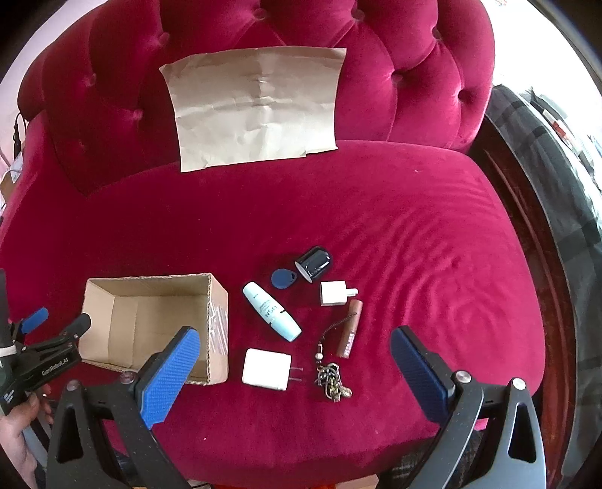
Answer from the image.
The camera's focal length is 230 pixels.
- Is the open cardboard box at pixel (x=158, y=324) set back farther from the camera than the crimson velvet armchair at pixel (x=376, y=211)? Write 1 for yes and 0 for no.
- 0
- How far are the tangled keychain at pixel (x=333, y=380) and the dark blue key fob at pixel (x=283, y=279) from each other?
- 14.3 cm
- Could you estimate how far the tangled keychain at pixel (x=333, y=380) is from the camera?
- 24.4 cm
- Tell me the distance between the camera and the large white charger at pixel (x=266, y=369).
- 23.8 cm
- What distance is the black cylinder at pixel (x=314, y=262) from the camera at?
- 27.8 cm
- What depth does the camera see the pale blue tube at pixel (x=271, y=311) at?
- 26.9 cm
